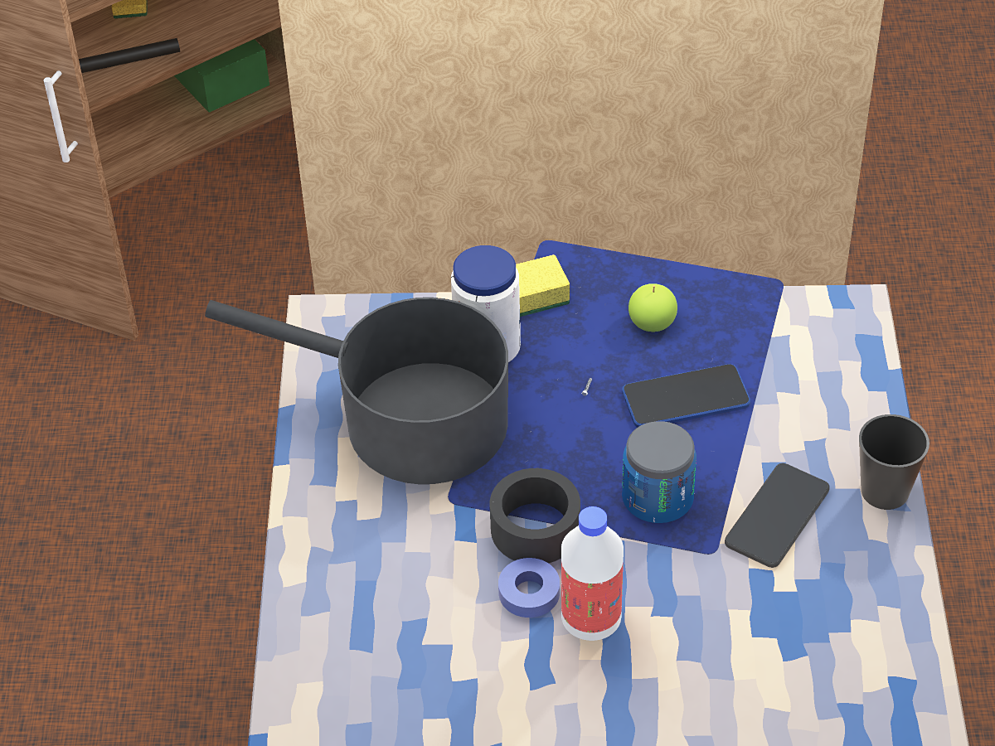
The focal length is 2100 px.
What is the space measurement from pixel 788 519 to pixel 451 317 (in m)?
0.471

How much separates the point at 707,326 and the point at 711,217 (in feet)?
1.345

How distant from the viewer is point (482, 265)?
2.521 m

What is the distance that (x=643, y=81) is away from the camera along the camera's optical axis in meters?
2.828

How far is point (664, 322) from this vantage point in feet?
8.551

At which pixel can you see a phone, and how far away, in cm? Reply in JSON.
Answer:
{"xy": [777, 515], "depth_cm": 242.6}

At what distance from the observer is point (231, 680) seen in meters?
3.047

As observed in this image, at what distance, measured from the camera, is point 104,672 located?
3.061 meters

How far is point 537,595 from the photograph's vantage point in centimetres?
234.4

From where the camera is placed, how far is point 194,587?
3.161 meters

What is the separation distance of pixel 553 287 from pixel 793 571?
499mm

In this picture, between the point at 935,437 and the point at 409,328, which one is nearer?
the point at 409,328

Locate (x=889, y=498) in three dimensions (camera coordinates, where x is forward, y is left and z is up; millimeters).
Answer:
(2418, -451, -145)

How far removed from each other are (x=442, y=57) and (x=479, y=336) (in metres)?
0.461

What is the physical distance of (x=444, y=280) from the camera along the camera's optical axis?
3.108 m

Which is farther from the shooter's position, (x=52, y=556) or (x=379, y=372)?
(x=52, y=556)

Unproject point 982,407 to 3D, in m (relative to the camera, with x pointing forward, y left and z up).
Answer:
(3.365, -0.777, -0.055)

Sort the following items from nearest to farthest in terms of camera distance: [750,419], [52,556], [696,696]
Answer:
[696,696]
[750,419]
[52,556]
